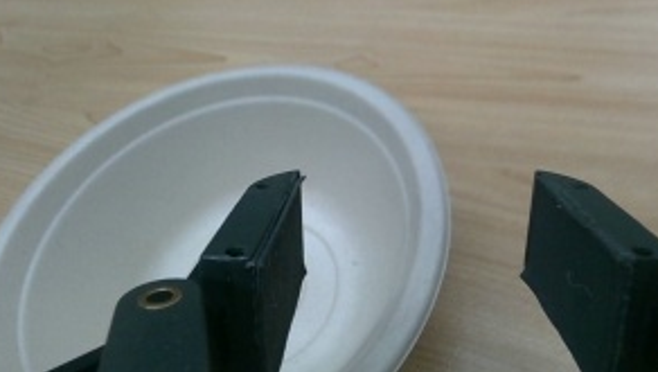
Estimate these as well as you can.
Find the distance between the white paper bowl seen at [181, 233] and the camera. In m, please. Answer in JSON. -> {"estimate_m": 0.200}
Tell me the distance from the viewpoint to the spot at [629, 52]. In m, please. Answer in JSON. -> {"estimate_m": 0.206}
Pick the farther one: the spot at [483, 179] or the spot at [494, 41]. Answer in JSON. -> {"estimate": "spot at [494, 41]"}
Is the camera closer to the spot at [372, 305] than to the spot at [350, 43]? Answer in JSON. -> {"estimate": true}
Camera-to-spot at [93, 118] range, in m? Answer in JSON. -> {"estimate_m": 0.265}
